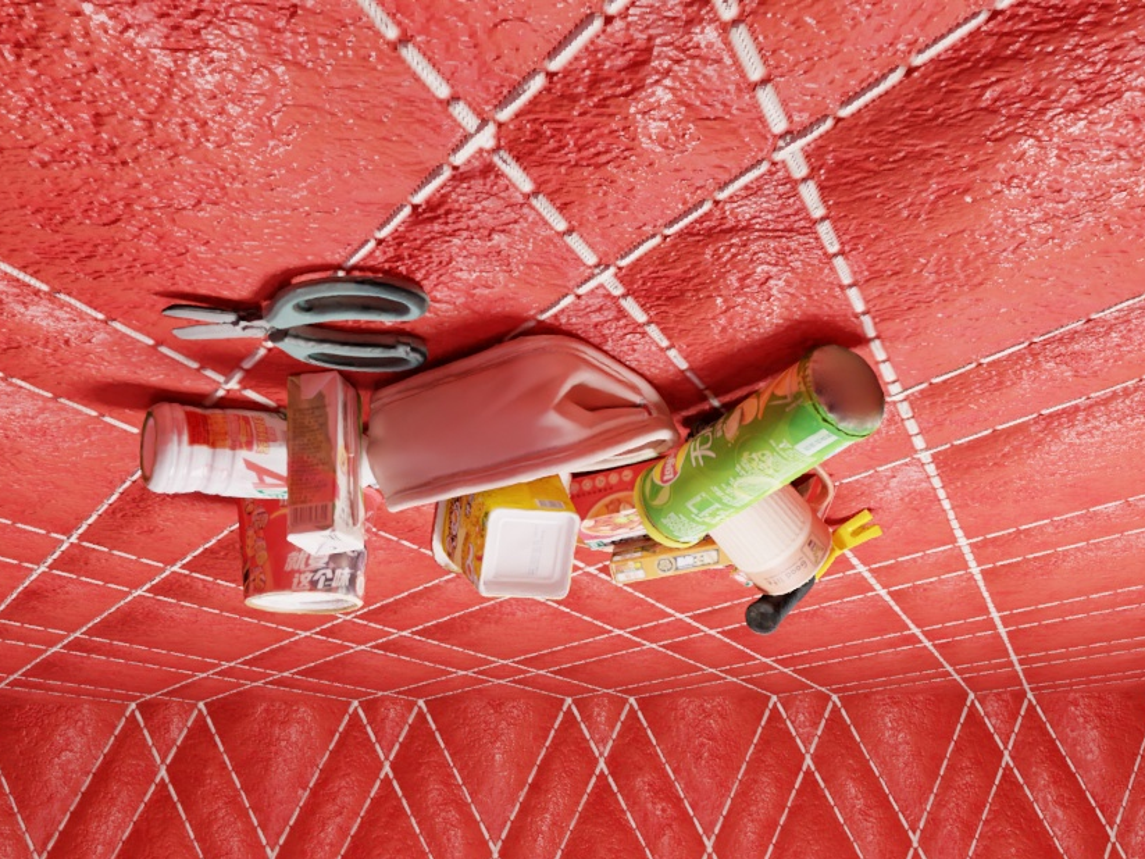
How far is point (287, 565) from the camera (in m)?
1.143
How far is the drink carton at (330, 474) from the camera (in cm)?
90.6
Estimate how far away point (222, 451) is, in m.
0.955
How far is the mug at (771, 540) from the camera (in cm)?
111.0
